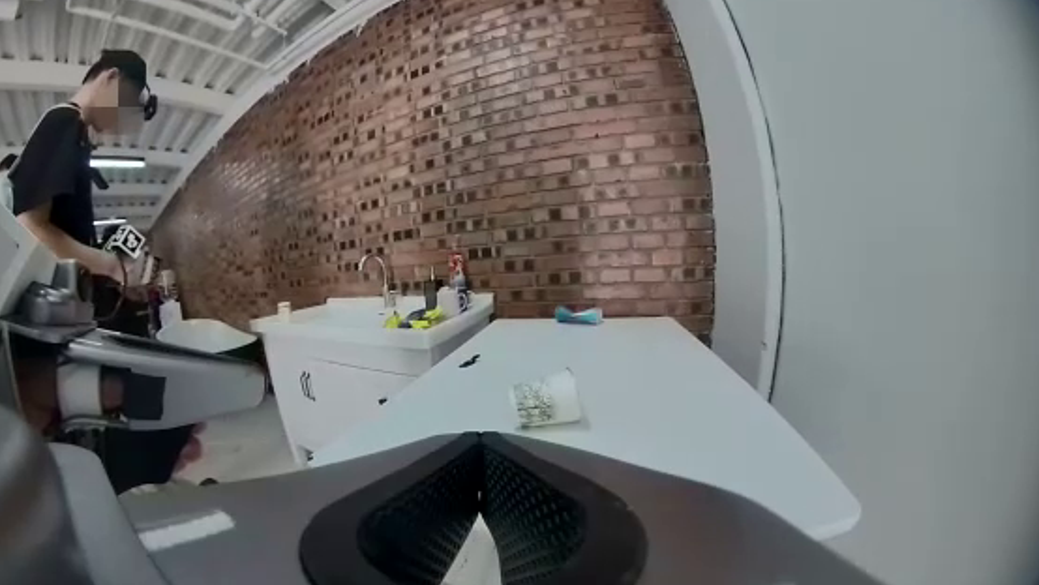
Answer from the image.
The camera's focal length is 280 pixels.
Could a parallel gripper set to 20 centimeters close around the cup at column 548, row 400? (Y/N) Y
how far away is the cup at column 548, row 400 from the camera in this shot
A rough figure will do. 32 centimeters
